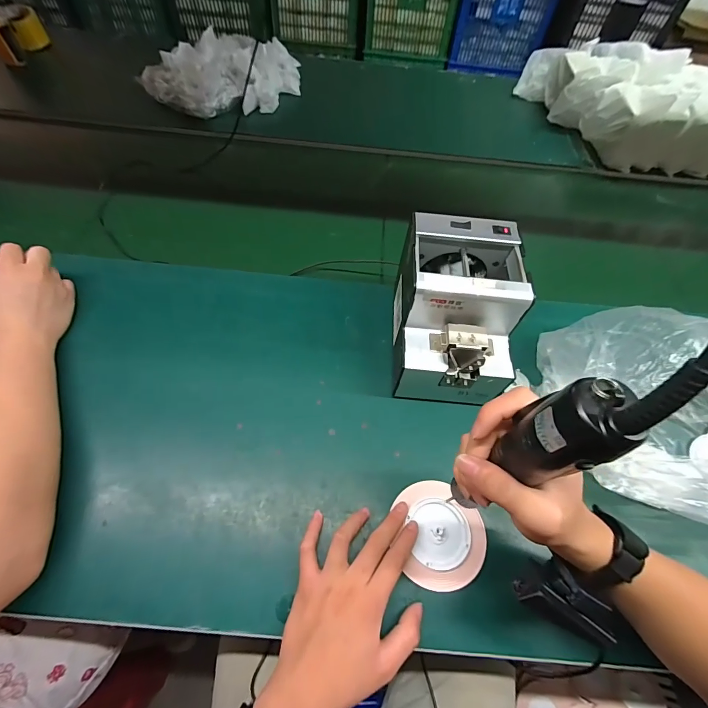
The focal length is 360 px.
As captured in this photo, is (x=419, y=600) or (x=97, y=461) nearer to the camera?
(x=419, y=600)

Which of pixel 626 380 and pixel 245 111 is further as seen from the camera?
pixel 245 111

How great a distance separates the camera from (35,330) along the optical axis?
1.409 feet

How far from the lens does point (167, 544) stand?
1.178 ft

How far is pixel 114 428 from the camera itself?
0.41 metres

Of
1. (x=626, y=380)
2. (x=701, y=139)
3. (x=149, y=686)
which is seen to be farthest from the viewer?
(x=149, y=686)

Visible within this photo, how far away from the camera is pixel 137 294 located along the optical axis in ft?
1.66

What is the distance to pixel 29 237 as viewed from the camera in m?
0.58

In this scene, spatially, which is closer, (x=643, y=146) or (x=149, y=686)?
(x=643, y=146)

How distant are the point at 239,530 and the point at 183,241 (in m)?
0.47

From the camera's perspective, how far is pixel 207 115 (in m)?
0.76

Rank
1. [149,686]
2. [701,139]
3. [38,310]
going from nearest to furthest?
[38,310] < [701,139] < [149,686]

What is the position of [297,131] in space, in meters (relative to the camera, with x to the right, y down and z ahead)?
(-0.134, -0.530, 0.848)

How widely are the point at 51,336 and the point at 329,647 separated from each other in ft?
1.54

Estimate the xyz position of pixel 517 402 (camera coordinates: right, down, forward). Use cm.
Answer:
(10.9, 3.3, 23.8)

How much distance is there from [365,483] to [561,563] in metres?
0.20

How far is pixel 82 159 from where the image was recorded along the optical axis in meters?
1.11

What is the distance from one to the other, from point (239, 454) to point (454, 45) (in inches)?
86.81

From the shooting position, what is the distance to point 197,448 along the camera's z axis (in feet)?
1.34

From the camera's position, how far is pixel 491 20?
1664 millimetres

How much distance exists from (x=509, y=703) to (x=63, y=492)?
1.966 ft

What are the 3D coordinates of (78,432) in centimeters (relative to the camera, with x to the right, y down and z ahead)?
(-31.4, 9.0, 40.5)

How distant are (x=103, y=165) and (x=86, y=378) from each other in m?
1.08
